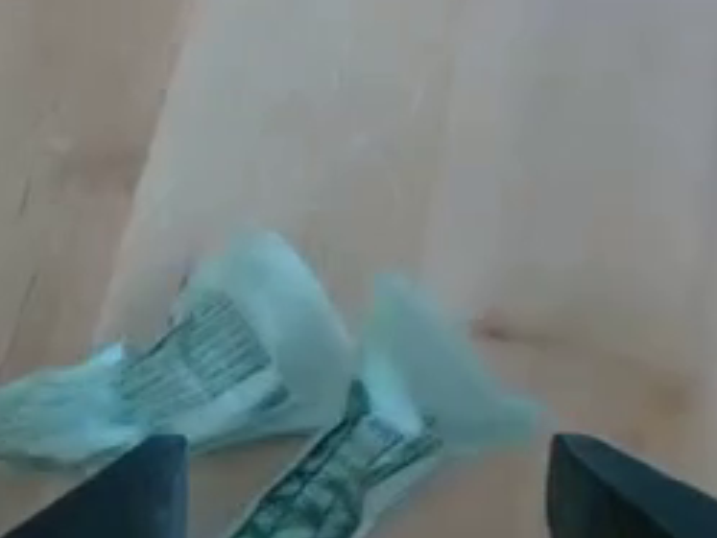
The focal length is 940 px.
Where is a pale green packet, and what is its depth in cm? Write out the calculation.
Position in the image: (237, 378)
Endpoints: (30, 465), (332, 305)
Size in the image = sqrt((332 - 30)^2 + (465 - 305)^2) = 342 px
Real size ≈ 4.8 cm
Distance from the camera = focal length * real size / size in the image = 940 * 4.8 / 342 = 13.2 cm
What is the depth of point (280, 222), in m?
0.145
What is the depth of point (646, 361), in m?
0.134
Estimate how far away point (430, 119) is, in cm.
15.0
